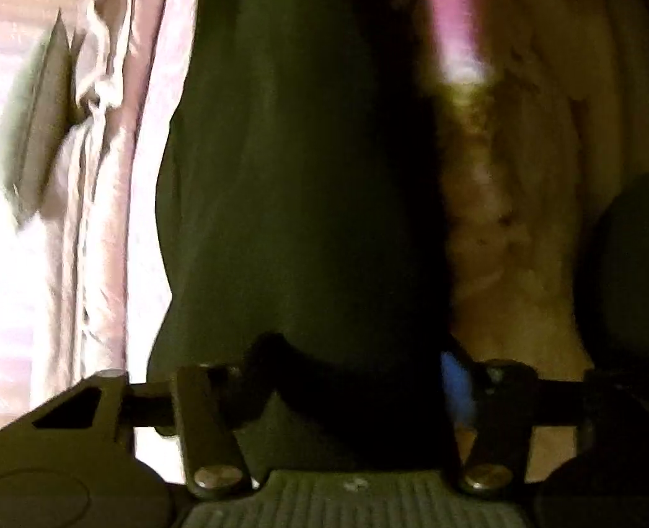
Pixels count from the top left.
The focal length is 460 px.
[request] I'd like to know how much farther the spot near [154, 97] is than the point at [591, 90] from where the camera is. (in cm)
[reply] 51.2
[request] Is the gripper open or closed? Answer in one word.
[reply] Open
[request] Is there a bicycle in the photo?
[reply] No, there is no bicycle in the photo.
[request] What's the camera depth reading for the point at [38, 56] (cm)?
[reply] 77.7
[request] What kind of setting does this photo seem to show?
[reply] It seems to be an indoor living space with soft furnishings.
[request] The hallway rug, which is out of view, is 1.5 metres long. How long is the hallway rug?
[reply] The hallway rug is 1.5 metres long.
